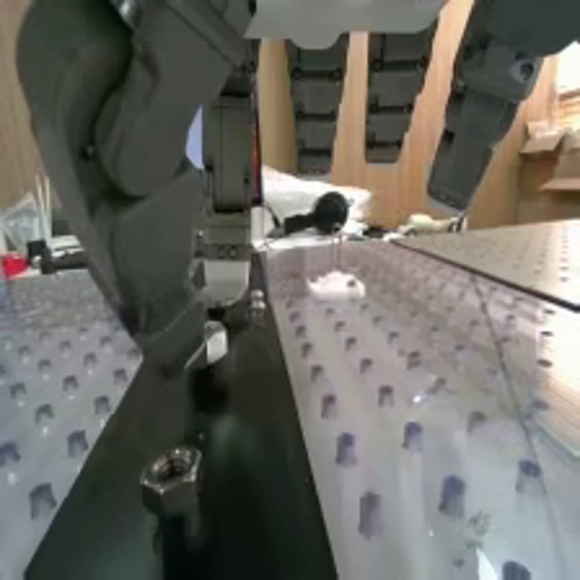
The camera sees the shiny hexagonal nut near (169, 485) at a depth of 3 inches.
